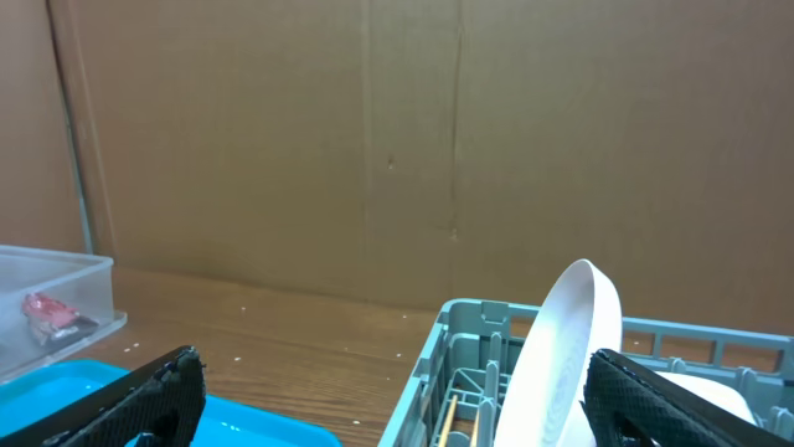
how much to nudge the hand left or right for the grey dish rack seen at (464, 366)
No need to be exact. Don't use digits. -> eight centimetres right
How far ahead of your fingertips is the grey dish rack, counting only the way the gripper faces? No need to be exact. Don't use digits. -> twenty-nine centimetres
